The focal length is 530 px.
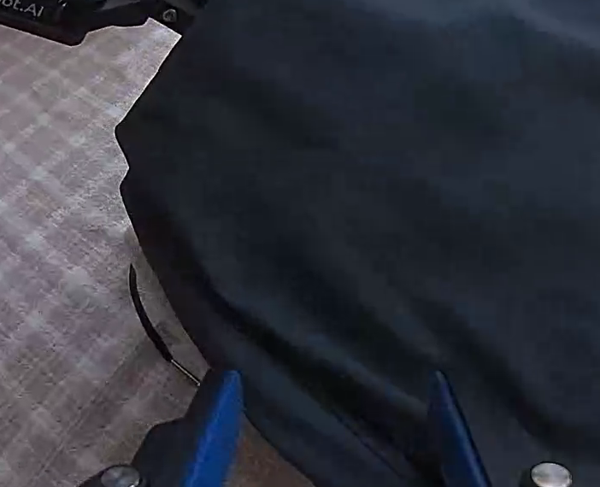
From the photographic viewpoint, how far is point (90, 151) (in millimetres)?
363

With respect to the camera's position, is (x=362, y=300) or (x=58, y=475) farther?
(x=58, y=475)

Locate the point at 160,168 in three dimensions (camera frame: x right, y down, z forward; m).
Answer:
(-0.041, -0.022, 0.151)

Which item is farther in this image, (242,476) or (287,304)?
(242,476)

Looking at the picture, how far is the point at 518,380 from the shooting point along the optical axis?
0.368 feet

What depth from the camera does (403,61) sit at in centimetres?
13.6

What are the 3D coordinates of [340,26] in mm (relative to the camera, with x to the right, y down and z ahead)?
(11, -62, 141)

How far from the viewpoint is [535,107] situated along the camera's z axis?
12.8 centimetres

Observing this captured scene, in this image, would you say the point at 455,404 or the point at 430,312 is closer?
the point at 455,404

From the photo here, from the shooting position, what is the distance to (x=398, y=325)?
122 mm

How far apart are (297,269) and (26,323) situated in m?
0.221

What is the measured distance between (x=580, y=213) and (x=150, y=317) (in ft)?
0.756

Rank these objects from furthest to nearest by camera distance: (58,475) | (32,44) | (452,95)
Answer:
(32,44), (58,475), (452,95)

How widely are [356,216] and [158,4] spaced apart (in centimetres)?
8.7

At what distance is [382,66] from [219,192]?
57 mm

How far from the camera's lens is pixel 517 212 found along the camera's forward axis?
4.84 inches

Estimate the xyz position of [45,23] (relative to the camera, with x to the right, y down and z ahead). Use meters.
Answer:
(-0.066, -0.056, 0.116)

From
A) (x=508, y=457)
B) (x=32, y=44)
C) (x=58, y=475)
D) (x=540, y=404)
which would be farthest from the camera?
(x=32, y=44)

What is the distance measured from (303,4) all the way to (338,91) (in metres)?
0.032

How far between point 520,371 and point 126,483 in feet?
0.288

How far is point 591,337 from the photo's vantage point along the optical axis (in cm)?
11.1

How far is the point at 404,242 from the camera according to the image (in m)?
0.127

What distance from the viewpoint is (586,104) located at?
0.418 ft
